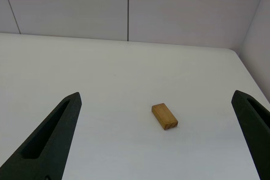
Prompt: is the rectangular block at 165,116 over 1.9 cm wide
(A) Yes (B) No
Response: (A) Yes

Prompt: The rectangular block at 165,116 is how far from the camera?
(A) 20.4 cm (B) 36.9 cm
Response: (B) 36.9 cm

